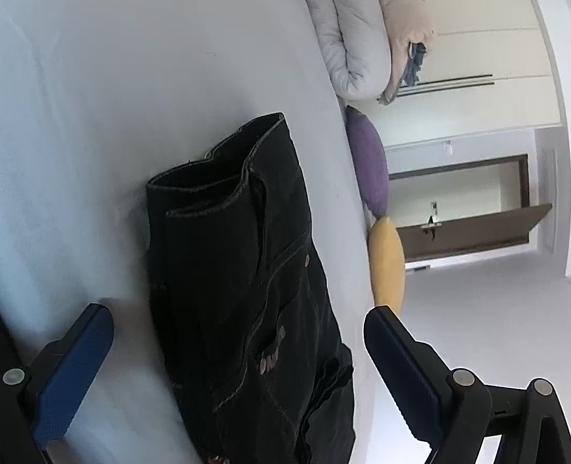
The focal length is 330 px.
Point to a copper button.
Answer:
(218,460)

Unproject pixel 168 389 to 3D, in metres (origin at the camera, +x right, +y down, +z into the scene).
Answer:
(-0.065, 0.093, 0.167)

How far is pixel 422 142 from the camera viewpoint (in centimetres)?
328.3

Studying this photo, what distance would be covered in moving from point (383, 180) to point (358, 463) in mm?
1082

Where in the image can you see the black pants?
(248, 299)

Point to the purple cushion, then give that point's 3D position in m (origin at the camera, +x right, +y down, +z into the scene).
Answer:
[369,162], at (0.356, -0.285, 1.316)

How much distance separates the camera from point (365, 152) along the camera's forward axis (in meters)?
1.309

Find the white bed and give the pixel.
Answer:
[37, 88]

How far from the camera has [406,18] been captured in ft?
3.287

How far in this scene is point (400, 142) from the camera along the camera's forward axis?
3.337 meters

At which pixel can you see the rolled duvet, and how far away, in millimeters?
(354, 20), 1027 millimeters

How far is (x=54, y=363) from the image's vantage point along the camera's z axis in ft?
0.252

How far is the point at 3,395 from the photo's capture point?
0.056 meters

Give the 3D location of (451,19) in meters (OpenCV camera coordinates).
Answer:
(1.727, -2.043, 2.424)

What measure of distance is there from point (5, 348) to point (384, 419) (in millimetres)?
2247

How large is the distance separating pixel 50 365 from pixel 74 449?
62 mm

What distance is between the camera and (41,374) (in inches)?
2.77

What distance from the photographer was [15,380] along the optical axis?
64mm
